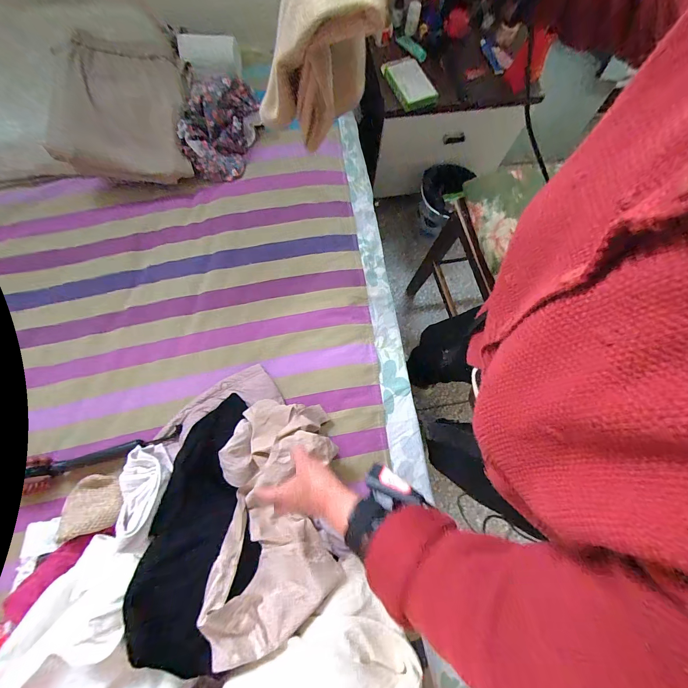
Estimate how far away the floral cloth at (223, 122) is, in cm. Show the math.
Opposite edges: (218, 76), (218, 182)
Real size ≈ 24.2 cm
Size in the image = 182 − 76 = 106 px
Focal length ≈ 320 px
Depth = focal length × real size ÷ size in the image = 320 × 24.2 ÷ 106 = 73.1 cm
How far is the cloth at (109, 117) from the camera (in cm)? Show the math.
Opposite edges: (118, 42), (118, 179)
Real size ≈ 30.5 cm
Size in the image = 179 − 42 = 137 px
Depth = focal length × real size ÷ size in the image = 320 × 30.5 ÷ 137 = 71.2 cm
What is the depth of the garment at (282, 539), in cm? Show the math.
Opposite edges: (270, 400), (234, 670)
Real size ≈ 44.7 cm
Size in the image = √((270 − 234)² + (670 − 400)²) = 272 px
Depth = focal length × real size ÷ size in the image = 320 × 44.7 ÷ 272 = 52.6 cm
